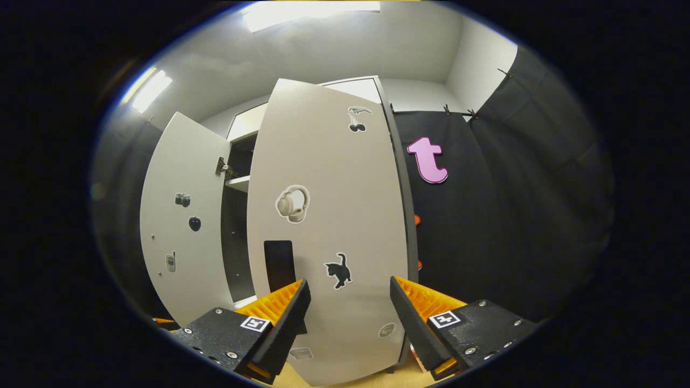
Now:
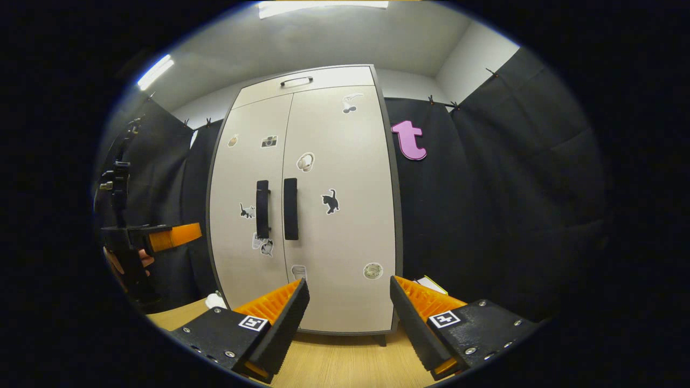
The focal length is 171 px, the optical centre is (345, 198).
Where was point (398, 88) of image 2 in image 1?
[409, 99]
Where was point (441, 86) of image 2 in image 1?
[454, 93]
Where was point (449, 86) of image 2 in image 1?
[463, 92]
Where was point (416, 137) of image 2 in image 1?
[435, 156]
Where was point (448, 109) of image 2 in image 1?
[466, 118]
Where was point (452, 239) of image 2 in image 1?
[477, 268]
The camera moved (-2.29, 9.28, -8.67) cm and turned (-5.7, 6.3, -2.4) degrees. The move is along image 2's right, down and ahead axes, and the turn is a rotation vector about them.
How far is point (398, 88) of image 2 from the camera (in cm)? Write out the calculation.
Match in image 1: (409, 99)
Lens distortion: too large to triangulate
Estimated depth ≈ 141.4 cm
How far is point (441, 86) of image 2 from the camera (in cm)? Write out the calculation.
Match in image 1: (454, 93)
Lens distortion: too large to triangulate
Estimated depth ≈ 142.4 cm
